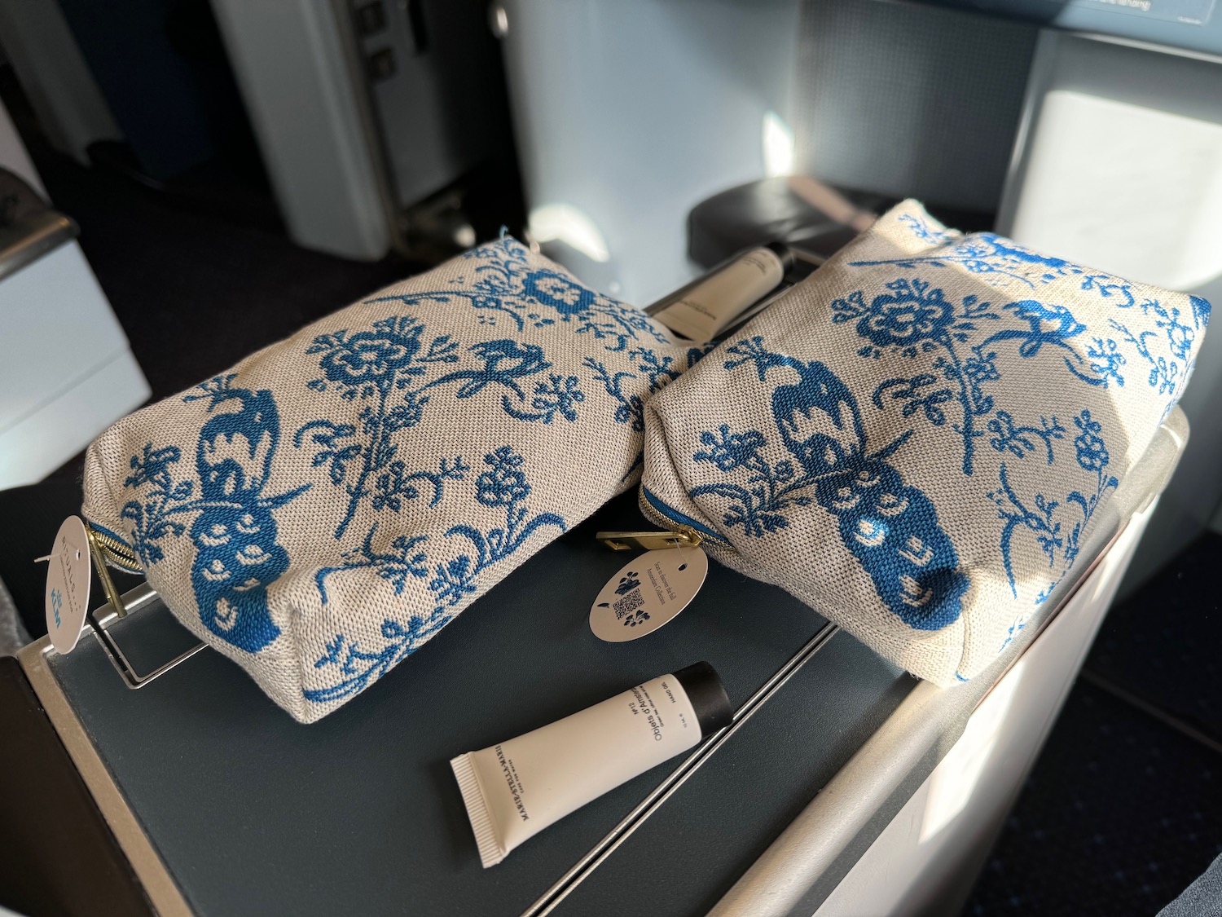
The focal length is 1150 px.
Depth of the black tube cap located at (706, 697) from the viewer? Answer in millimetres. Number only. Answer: 348
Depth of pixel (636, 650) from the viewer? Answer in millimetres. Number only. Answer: 376
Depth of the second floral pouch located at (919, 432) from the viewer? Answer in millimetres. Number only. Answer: 356
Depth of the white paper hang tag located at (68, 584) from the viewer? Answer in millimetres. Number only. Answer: 375
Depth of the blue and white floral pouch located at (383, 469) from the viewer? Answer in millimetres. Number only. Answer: 363
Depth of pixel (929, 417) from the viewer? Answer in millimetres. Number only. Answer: 359
